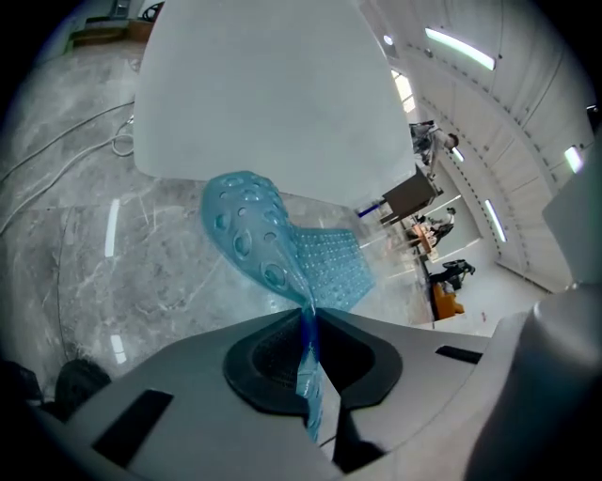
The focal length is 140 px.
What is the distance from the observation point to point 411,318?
1.17m

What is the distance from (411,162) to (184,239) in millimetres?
1132

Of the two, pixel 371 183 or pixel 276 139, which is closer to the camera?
pixel 276 139

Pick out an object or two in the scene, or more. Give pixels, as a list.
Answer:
- mat (251, 231)

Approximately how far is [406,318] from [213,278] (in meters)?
1.53

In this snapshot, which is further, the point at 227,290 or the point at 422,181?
the point at 422,181

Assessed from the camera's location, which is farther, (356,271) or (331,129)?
(356,271)

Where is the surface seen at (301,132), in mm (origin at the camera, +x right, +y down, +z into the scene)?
(-8, -304, 344)

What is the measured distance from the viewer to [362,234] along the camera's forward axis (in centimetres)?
102.6

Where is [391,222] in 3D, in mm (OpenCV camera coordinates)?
(1510, -318, 2220)

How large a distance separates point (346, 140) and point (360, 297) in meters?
0.69

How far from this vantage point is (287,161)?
43.2 centimetres

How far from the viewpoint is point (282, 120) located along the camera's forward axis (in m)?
0.29

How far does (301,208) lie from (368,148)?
38.1 cm

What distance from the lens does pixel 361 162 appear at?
569mm

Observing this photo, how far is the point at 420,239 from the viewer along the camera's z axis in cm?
246.7

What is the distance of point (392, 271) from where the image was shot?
122.8cm

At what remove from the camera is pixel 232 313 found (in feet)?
0.94
